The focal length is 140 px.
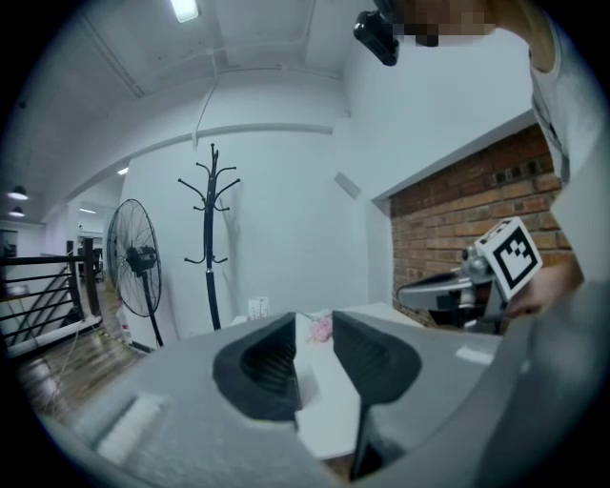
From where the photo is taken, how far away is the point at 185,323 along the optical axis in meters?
0.857

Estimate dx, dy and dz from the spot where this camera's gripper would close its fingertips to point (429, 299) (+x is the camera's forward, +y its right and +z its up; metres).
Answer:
(0.038, 0.147, -0.018)

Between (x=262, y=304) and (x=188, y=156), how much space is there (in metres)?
1.329

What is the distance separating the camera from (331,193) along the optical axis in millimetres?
1043

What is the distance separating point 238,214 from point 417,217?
1.139 m

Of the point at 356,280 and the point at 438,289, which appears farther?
the point at 356,280

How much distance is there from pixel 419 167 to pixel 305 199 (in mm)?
729

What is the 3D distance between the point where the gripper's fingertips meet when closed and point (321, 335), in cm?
43.7

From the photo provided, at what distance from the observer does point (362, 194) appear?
94.0cm

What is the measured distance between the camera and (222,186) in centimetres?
93.6

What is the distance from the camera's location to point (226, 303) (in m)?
0.924

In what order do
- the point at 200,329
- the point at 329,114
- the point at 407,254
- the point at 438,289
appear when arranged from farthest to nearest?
1. the point at 329,114
2. the point at 200,329
3. the point at 407,254
4. the point at 438,289

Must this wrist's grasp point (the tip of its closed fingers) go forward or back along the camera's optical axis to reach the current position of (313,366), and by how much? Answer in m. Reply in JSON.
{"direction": "forward", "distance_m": 0.232}

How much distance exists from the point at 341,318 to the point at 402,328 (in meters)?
0.048

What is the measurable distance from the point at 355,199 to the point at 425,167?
0.588 meters

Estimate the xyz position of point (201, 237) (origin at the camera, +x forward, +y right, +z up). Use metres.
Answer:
(0.901, -0.778, 0.049)

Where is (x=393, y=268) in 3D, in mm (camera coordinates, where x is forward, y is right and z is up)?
(924, 589, -167)

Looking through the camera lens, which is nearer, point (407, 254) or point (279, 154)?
point (407, 254)

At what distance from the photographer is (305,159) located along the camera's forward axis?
102.3 centimetres

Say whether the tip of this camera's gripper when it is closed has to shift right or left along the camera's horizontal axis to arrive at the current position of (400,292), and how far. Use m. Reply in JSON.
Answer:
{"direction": "right", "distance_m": 0.129}

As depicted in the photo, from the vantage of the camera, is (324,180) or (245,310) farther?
(324,180)

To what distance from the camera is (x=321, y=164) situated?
1.039m

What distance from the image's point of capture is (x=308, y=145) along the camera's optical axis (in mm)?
1029

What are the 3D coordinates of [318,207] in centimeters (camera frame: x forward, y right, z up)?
(102.7, 6.9, 27.2)

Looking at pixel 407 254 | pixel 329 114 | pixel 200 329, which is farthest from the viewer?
pixel 329 114

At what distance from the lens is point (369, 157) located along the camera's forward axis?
0.868 m

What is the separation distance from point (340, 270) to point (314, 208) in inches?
19.44
